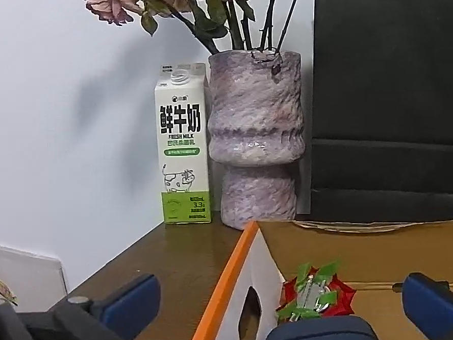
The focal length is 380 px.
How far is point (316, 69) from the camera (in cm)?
46.7
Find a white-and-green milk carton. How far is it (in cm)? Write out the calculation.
Position in the image: (181, 83)
Opposite edges: (179, 64), (185, 222)
Apparent span = √((185 - 179)² + (222 - 64)²) = 158 px
Actual span ≈ 23.6 cm
Depth = focal length · actual span / apparent span = 380 · 23.6 / 158 = 56.8 cm
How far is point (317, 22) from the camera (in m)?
0.456
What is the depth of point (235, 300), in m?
0.232
